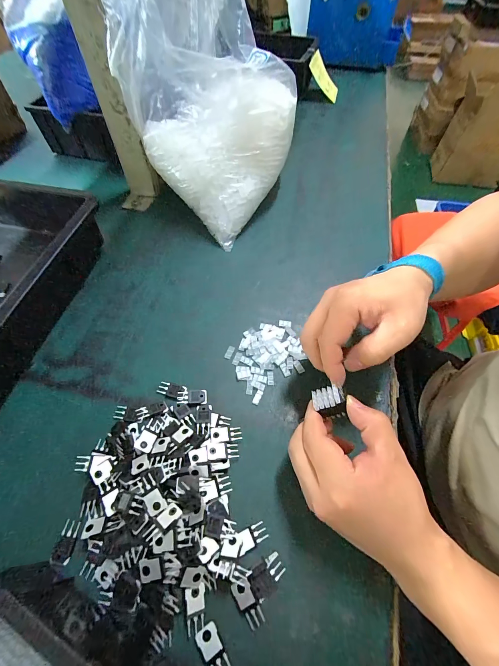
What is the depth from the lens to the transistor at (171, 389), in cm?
31.3
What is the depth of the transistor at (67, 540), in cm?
24.3
